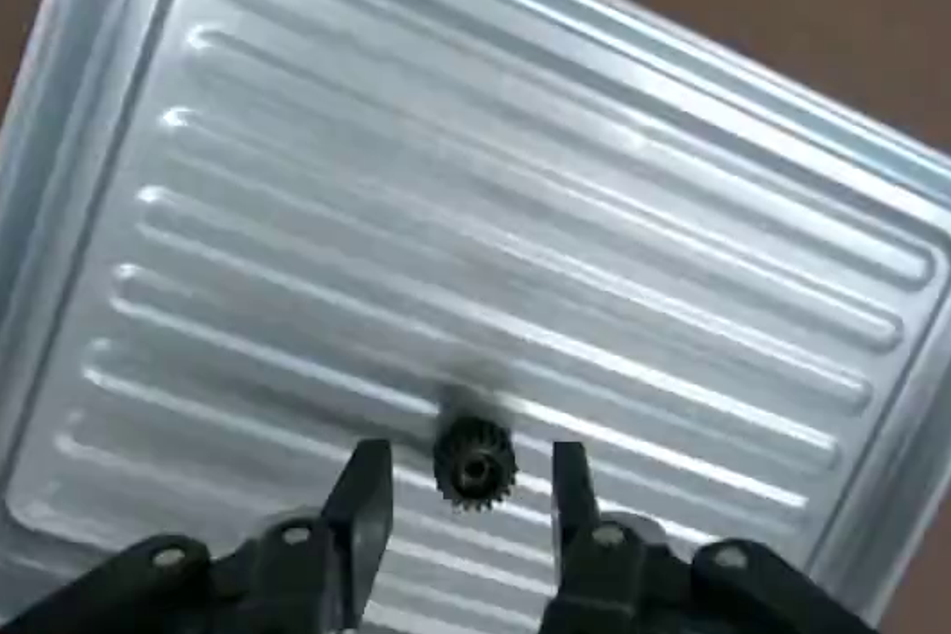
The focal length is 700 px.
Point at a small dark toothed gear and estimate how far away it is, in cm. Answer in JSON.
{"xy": [474, 457], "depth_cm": 17.7}
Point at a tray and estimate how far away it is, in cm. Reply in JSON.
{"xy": [341, 167], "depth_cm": 16.9}
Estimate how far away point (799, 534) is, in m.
0.20
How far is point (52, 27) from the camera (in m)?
0.15
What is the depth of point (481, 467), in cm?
17.9
